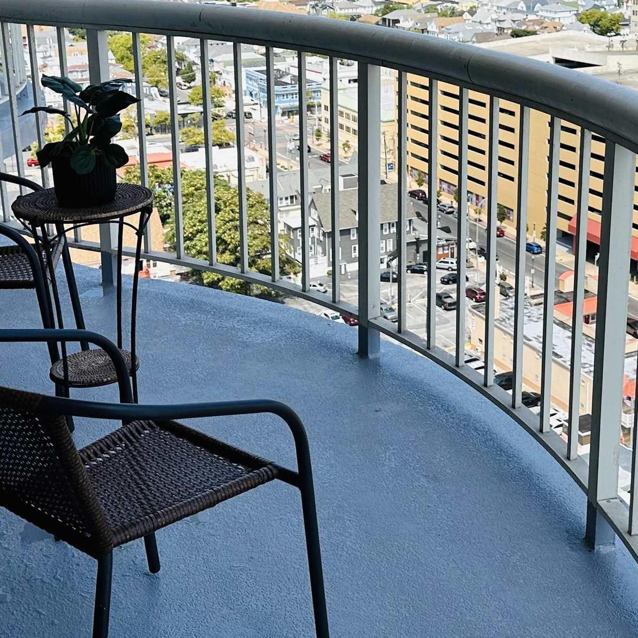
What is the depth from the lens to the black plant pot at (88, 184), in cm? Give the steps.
Edges: (52, 184), (117, 184)
Real size parallel to the image plane ~ 16.6 cm
Size in the image = 117 - 52 = 65 px
Focal length ~ 1110 px
Depth = focal length * real size / size in the image = 1110 * 16.6 / 65 = 283.5 cm
